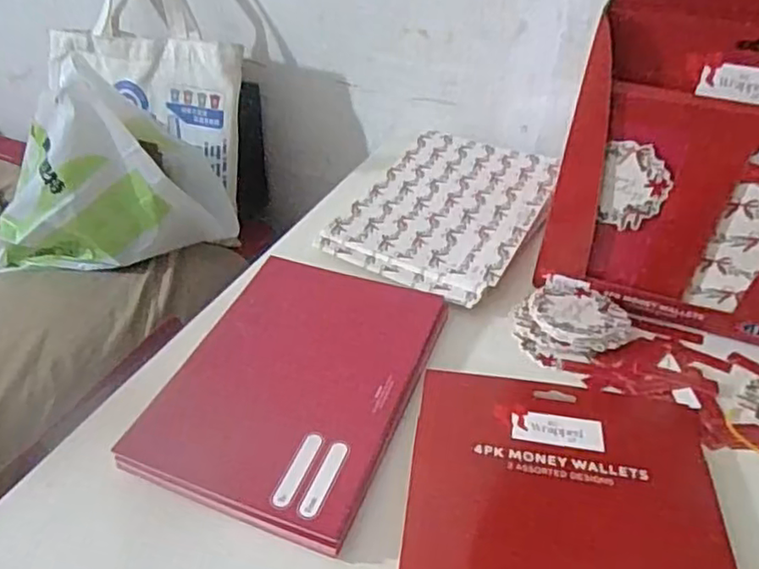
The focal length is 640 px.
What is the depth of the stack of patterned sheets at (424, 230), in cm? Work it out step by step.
Edge pixels: (337, 216), (499, 282)
Real span ≈ 18.6 cm
Span in pixels = sqrt((499 - 337)^2 + (282 - 216)^2) = 175 px
Depth = focal length * real span / span in pixels = 640 * 18.6 / 175 = 68.0 cm
